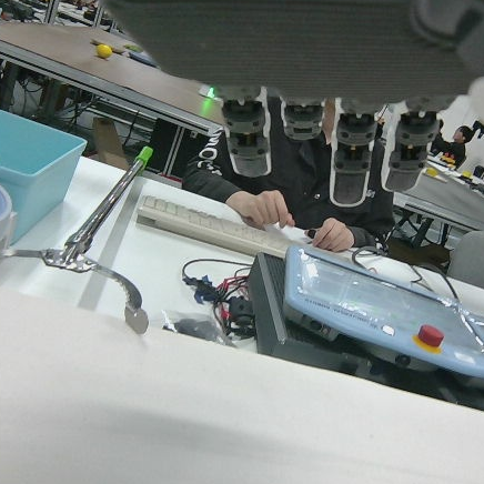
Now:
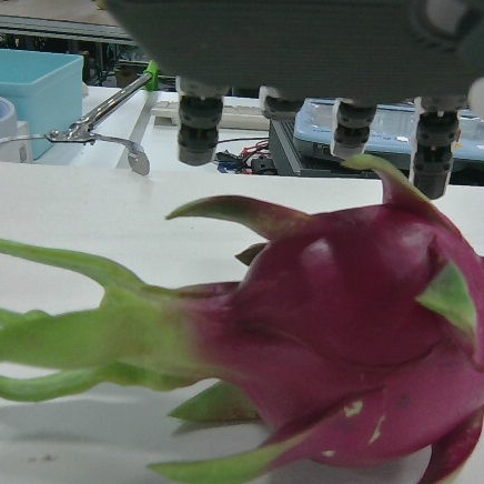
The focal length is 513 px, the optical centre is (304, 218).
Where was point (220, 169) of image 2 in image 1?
[196, 297]
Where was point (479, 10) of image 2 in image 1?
on the gripper
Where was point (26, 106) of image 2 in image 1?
[21, 196]
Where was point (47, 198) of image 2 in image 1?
[36, 352]
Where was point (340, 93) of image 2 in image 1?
on the gripper
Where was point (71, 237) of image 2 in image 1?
[59, 423]
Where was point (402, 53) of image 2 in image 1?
on the gripper
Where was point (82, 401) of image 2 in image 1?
out of view
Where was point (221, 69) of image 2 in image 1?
on the gripper
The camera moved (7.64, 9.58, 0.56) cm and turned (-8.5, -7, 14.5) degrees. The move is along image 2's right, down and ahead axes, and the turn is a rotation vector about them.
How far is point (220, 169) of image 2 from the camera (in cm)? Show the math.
In image 1: (196, 297)
Lens distortion: small
Corrected for the turn = (196, 297) rotated by (8.5, 7, -14.5) degrees = (274, 236)
Disparity in y = 236 − 169 = 67 px
Pixels from centre = 236 − 218 = 18 px
Depth = (focal length × move down − pixels from centre × move ahead) / disparity = (513 × 9.58 − 18 × 0.56) / 67 = (4914.54 − 10.08) / 67 = 4904.46 / 67 = 73.2 cm
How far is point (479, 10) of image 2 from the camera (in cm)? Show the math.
In image 1: it moves with the camera, so can't triangulate
Depth ≈ 6.8 cm
